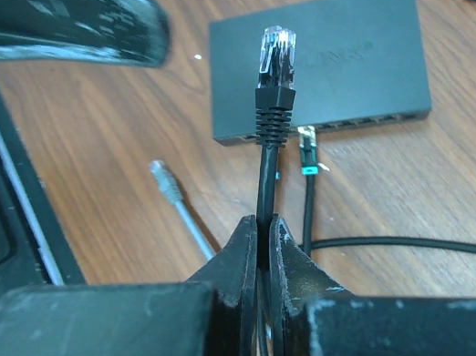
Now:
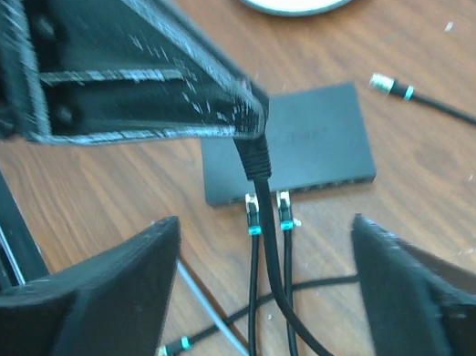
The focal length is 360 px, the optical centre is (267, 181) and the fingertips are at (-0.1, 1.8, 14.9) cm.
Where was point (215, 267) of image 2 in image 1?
[224, 214]
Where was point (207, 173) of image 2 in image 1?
[217, 104]
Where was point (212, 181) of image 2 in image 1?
[222, 114]
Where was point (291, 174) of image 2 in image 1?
[318, 107]
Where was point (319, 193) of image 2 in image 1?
[354, 131]
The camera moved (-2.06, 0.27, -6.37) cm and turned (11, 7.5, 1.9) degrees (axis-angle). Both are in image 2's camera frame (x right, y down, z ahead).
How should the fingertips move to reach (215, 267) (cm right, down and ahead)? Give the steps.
Same point in image 1: (224, 214)
Lens distortion: small
Corrected for the turn = (224, 214) rotated by (-11, -7.5, -1.9) degrees = (175, 290)
Parallax in x = 175 − 215 = -40 px
Pixels from centre = 175 − 267 = -92 px
Depth = (focal length × move right − pixels from centre × move ahead) / parallax = (360 × (-2.06) − (-92) × (-6.37)) / (-40) = (-741.6 − 586.04) / (-40) = -1327.64 / (-40) = 33.2 cm
Right of the camera = (x − centre x) × depth / focal length = (215 − 267) × 33.2 / 360 = -4.8 cm
Down from the camera = (y − centre y) × depth / focal length = (267 − 181) × 33.2 / 360 = 7.9 cm
Offset = (right, down, depth) − fingertips = (-4.8, 7.9, 33.2) − (-0.1, 1.8, 14.9) = (-4.7, 6.1, 18.3) cm
Would the fingertips close on that exact spot? no
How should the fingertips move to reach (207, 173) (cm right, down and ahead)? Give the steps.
Same point in image 1: (217, 104)
Lens distortion: small
Corrected for the turn = (217, 104) rotated by (-11, -7.5, -1.9) degrees = (168, 176)
Parallax in x = 168 − 207 = -39 px
Pixels from centre = 168 − 267 = -99 px
Depth = (focal length × move right − pixels from centre × move ahead) / parallax = (360 × (-2.06) − (-99) × (-6.37)) / (-39) = (-741.6 − 630.63) / (-39) = -1372.23 / (-39) = 35.2 cm
Right of the camera = (x − centre x) × depth / focal length = (207 − 267) × 35.2 / 360 = -5.9 cm
Down from the camera = (y − centre y) × depth / focal length = (173 − 181) × 35.2 / 360 = -0.8 cm
Offset = (right, down, depth) − fingertips = (-5.9, -0.8, 35.2) − (-0.1, 1.8, 14.9) = (-5.8, -2.6, 20.3) cm
Would the fingertips close on that exact spot? no
